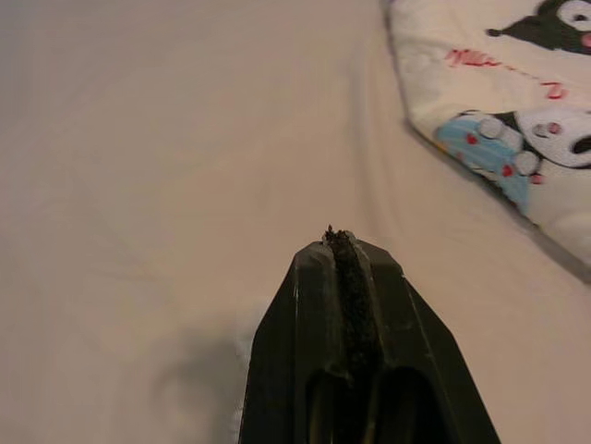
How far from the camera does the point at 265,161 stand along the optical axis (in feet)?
1.506

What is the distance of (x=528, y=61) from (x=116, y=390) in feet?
1.949

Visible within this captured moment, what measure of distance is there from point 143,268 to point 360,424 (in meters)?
0.358

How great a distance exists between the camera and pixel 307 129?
488 millimetres

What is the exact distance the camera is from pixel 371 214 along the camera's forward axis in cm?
41.4

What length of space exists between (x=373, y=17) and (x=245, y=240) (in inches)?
18.59

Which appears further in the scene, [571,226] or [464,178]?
[464,178]

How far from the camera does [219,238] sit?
0.400 metres

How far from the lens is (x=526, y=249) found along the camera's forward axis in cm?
38.6

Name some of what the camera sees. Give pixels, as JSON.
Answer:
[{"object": "wrapper", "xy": [242, 356]}]

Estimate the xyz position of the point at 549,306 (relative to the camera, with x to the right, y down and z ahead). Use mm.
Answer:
(244, 87, 355)

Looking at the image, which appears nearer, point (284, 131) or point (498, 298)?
point (498, 298)

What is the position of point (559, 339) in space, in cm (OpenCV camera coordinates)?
(24.1, 11.3, 33.9)

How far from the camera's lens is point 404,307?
2.73 inches

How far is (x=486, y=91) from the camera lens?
16.86 inches

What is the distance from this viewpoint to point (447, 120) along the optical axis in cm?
41.8

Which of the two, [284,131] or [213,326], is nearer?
[213,326]

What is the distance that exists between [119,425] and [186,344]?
0.079 meters
